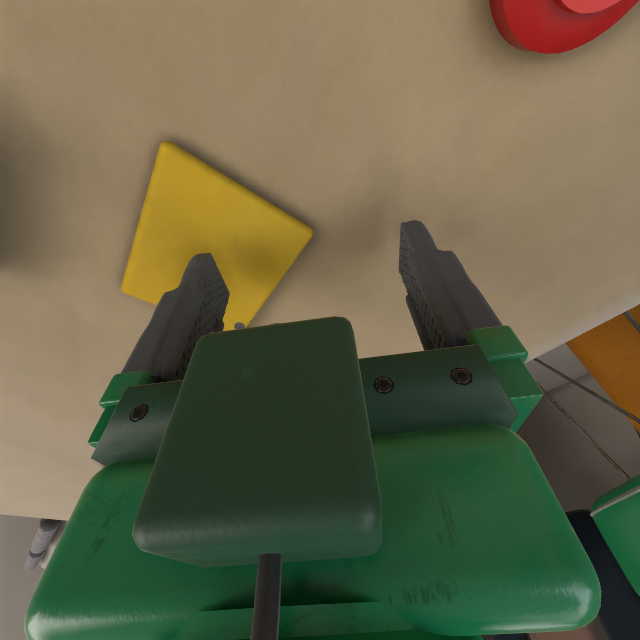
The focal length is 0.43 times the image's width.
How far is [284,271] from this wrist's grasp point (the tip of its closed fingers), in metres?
0.025

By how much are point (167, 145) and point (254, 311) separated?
100 millimetres

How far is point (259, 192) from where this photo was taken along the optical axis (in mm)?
149

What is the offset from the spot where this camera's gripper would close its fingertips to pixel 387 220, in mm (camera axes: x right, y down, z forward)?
(43, -23, 6)

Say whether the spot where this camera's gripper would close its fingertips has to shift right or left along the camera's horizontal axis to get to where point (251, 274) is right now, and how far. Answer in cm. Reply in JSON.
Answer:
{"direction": "left", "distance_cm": 3.4}

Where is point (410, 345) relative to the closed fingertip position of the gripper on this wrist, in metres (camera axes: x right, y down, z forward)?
(0.079, 0.052, 0.082)

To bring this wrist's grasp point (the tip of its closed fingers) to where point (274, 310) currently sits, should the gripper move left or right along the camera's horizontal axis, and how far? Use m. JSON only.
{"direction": "left", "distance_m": 0.025}

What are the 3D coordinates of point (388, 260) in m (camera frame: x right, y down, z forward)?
(0.042, -0.036, 0.180)

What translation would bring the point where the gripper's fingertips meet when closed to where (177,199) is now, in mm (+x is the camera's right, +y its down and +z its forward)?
(-63, -27, -12)

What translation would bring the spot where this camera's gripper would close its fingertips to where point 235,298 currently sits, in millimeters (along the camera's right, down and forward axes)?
(-48, 17, 33)

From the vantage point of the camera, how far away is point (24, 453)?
0.356 m

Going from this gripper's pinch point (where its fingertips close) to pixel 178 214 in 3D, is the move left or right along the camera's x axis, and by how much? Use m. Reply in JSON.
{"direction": "left", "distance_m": 0.065}

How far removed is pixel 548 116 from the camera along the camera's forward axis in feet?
0.426

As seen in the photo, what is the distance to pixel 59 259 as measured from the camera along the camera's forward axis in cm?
17.2

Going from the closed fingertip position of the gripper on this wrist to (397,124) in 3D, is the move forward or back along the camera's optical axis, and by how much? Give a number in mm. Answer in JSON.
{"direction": "back", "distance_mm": 25}

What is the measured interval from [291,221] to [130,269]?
0.323 ft

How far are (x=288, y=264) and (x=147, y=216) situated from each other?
0.246 ft

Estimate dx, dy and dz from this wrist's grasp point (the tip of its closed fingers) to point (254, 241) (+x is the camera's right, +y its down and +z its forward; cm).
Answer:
(-2.9, -1.2, 0.5)

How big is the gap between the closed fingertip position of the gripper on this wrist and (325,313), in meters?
0.061

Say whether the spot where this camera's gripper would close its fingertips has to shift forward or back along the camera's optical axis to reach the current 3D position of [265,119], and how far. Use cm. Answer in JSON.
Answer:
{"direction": "back", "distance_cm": 2.8}
